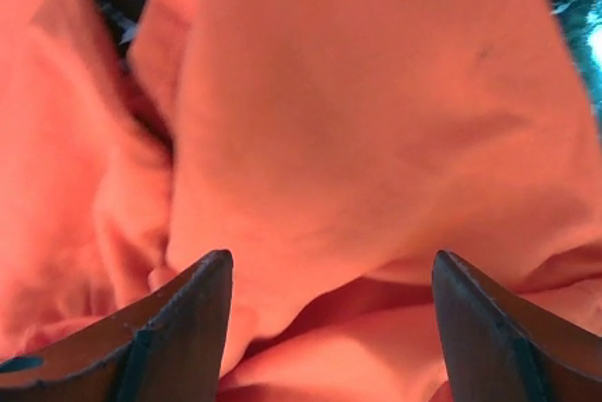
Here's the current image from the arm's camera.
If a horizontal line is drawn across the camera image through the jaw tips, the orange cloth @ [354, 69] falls above it.
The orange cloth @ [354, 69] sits 5.8 cm from the gripper's fingertips.
